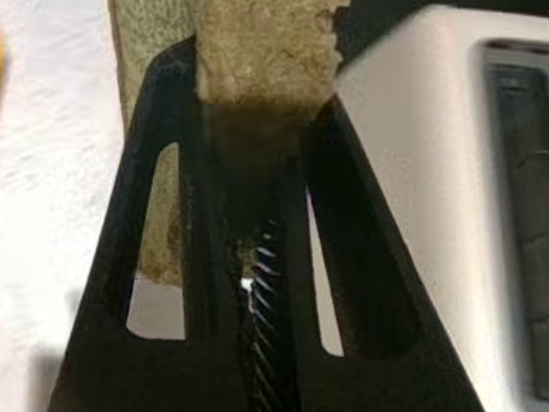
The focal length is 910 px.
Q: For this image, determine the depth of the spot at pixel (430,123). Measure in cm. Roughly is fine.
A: About 36 cm from the camera.
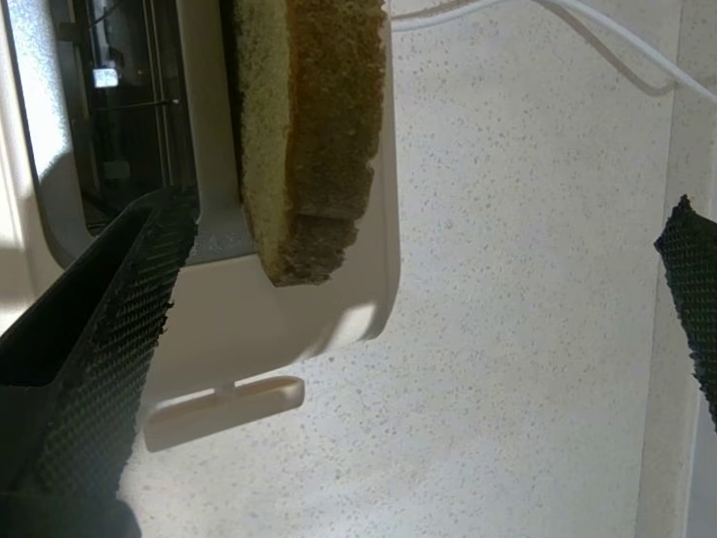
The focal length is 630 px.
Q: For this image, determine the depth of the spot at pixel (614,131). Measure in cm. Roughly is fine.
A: About 52 cm from the camera.
